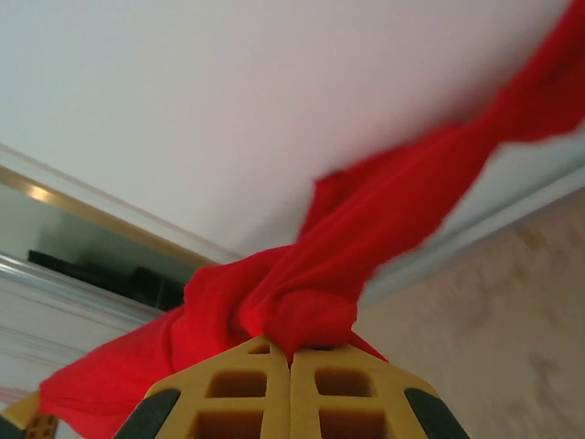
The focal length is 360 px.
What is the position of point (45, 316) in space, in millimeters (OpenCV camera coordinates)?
(-574, 233, 835)

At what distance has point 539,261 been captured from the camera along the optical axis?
48.8 centimetres

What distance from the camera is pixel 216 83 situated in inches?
20.38

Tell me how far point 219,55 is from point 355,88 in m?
0.19

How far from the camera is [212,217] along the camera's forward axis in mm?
757

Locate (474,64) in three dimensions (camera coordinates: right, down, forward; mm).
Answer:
(237, -196, 459)

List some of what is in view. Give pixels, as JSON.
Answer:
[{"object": "shirt", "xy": [311, 293]}]

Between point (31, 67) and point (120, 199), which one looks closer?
point (31, 67)

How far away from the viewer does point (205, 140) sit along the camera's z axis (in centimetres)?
60.0

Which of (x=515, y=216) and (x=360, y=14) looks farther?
(x=515, y=216)

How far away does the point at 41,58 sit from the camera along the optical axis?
20.34 inches

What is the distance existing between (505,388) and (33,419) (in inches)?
21.46

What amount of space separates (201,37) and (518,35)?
0.39 m

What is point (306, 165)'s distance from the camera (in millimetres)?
616

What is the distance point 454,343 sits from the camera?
1.765 feet

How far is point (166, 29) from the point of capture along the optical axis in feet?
1.53

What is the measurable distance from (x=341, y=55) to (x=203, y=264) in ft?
1.98

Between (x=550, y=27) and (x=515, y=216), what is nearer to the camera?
(x=550, y=27)
